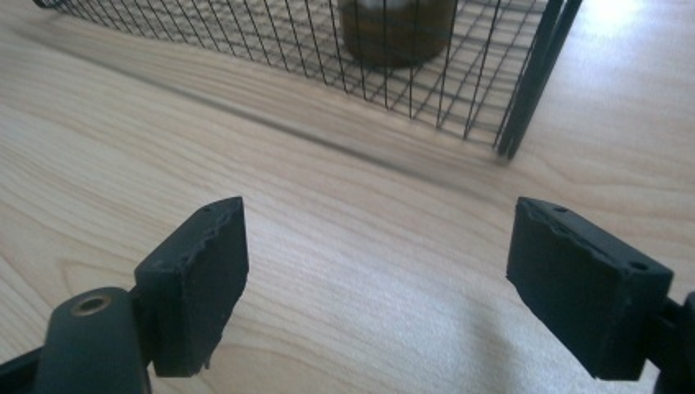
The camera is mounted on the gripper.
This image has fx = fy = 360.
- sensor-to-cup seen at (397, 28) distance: 18.2 centimeters
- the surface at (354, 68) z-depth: 20.2 centimeters
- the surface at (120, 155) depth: 18.4 centimeters
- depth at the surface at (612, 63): 18.2 centimeters
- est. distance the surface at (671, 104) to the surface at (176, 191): 23.1 centimeters
